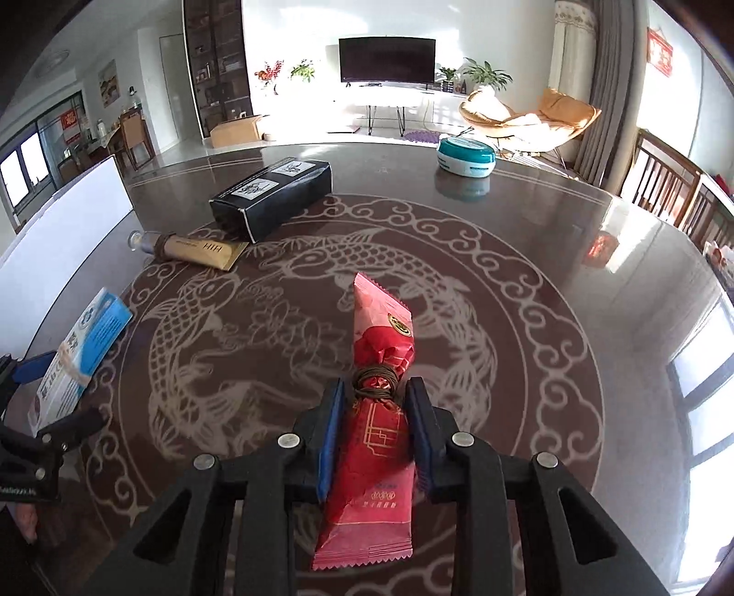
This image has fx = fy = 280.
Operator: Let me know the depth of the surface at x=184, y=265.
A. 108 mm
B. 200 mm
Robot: B.
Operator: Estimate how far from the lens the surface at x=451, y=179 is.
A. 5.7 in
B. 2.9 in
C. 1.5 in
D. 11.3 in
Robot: D.
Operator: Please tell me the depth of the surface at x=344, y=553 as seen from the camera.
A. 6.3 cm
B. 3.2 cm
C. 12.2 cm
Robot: A.
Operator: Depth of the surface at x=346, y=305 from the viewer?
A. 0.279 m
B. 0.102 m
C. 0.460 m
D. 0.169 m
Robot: D.
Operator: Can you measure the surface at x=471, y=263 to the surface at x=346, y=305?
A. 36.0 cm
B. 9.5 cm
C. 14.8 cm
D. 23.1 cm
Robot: B.
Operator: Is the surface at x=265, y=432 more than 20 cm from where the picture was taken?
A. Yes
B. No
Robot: B.
